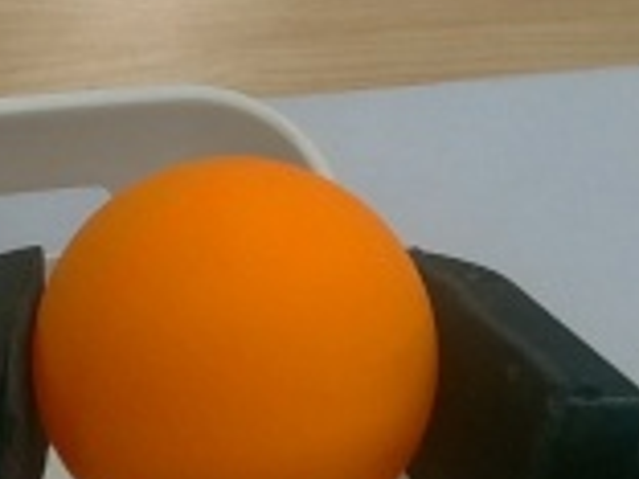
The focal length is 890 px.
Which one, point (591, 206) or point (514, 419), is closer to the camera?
point (514, 419)

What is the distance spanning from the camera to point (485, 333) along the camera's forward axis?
9.0 centimetres

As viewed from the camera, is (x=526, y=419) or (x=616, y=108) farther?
(x=616, y=108)

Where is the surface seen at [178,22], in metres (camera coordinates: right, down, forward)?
(-0.052, -0.079, 0.328)

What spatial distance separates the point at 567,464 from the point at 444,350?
2.2cm

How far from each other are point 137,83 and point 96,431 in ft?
0.785

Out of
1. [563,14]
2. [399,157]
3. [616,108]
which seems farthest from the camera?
[563,14]

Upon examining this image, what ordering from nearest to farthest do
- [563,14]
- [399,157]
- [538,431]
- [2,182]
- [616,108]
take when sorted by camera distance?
1. [538,431]
2. [2,182]
3. [399,157]
4. [616,108]
5. [563,14]

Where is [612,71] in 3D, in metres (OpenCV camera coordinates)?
(0.099, -0.057, 0.343)

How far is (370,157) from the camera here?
290 millimetres

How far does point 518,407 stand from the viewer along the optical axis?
82mm

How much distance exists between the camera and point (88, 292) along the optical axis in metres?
0.085

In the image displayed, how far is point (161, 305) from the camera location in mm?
82

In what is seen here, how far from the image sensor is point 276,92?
0.323 metres

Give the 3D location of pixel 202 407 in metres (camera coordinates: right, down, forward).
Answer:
(-0.011, 0.015, 0.081)

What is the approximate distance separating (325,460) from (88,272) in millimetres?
29

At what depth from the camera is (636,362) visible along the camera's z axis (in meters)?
0.274

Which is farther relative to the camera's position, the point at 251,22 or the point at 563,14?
the point at 563,14

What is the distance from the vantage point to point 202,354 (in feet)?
0.266

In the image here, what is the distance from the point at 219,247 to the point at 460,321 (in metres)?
0.027

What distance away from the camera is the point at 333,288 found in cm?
8.7

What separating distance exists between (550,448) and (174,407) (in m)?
0.032
